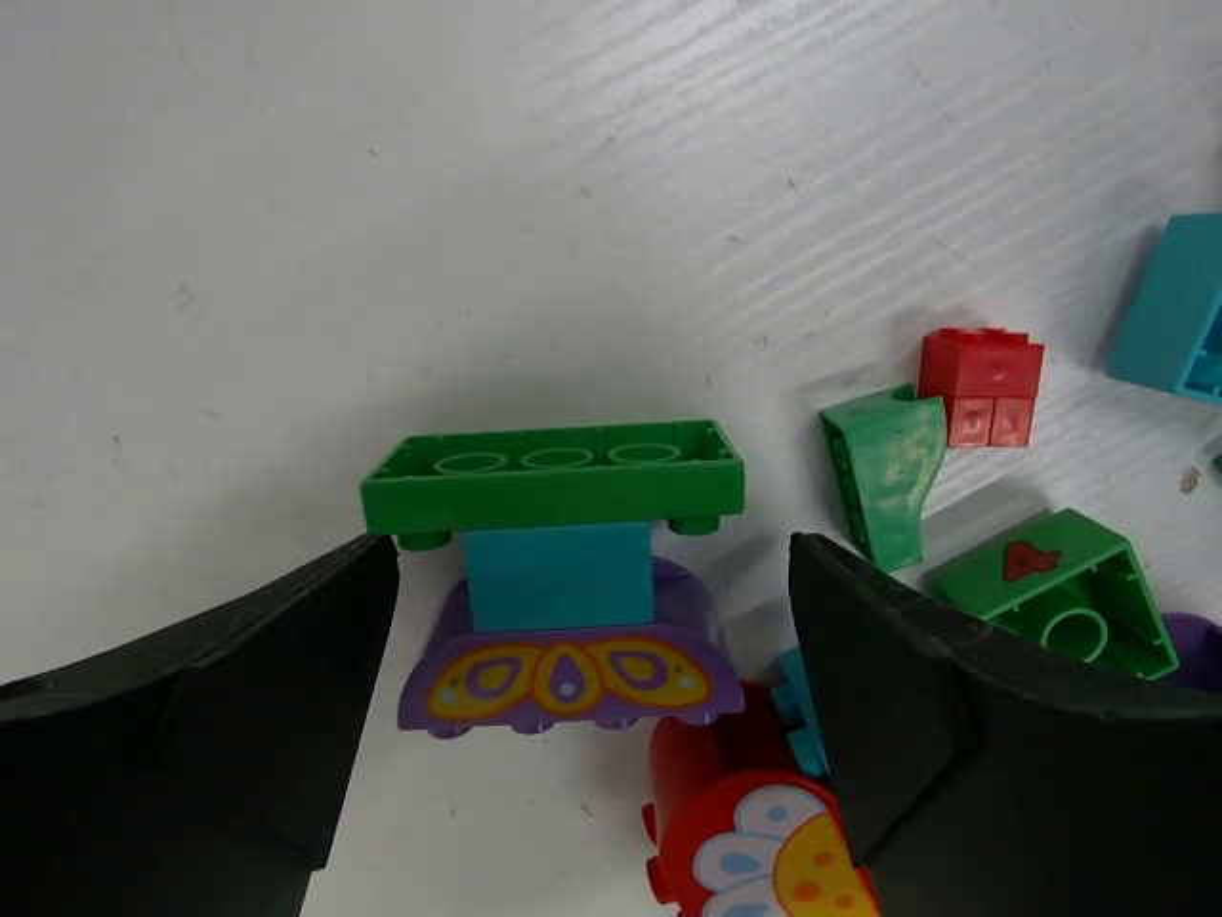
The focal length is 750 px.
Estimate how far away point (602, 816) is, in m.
0.179
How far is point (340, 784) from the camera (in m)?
0.121
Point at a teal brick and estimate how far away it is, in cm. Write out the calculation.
Location: (556, 575)
Edge pixels: (468, 582), (651, 573)
Apparent size = √((651 − 468)² + (582 − 573)²) = 183 px
True size ≈ 3.0 cm
Distance = focal length × true size ÷ apparent size = 750 × 3.0 ÷ 183 = 12.3 cm
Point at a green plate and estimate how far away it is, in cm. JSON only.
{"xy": [550, 476], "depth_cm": 11.6}
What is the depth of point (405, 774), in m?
0.175
